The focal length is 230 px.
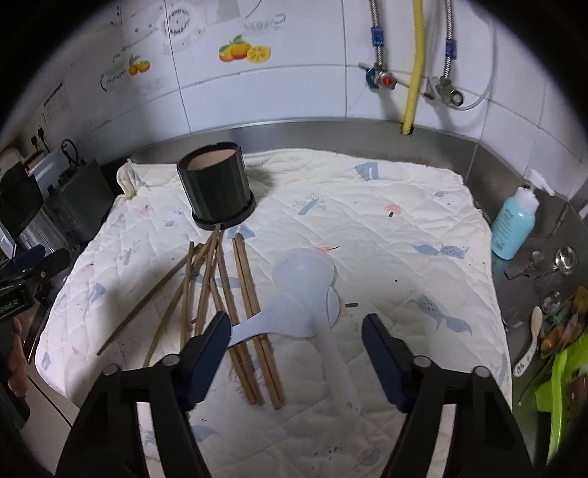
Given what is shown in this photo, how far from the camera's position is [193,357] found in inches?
2.80

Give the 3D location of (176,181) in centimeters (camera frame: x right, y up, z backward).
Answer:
(-27.7, 17.1, -45.7)

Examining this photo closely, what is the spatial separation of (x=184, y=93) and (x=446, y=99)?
0.50m

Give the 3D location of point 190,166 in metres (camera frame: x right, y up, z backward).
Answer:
(-0.172, 0.143, -0.321)

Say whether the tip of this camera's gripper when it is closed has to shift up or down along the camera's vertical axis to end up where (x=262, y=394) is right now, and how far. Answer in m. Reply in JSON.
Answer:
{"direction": "down", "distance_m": 0.096}

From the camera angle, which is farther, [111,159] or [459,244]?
[111,159]

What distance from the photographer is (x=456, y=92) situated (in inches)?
8.80

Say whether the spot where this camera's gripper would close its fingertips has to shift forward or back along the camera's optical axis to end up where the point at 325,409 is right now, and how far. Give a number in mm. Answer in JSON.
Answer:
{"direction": "forward", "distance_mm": 39}

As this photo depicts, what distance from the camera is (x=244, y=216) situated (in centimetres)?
35.1

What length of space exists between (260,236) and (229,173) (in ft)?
0.34

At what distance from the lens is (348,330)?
0.721 ft

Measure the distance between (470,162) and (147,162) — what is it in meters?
0.76

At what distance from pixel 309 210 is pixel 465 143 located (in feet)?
1.25

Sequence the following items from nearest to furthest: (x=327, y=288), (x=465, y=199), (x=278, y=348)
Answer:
(x=278, y=348), (x=327, y=288), (x=465, y=199)

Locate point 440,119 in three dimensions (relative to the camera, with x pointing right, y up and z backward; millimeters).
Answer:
(299, 278, -332)

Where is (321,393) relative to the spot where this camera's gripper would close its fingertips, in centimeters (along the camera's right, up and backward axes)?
(2.3, -9.2, -5.0)

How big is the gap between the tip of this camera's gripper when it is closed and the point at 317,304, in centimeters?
11.9

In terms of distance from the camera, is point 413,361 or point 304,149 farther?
point 304,149

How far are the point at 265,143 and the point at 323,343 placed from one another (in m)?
0.37

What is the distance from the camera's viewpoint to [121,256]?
32.5 cm

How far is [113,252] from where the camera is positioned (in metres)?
0.34

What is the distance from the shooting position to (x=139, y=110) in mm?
348

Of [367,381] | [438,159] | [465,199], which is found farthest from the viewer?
[438,159]

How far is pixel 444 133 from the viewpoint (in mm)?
337

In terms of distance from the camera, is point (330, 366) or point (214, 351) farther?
point (330, 366)

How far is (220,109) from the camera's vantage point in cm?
37.1

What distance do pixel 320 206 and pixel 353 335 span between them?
0.22m
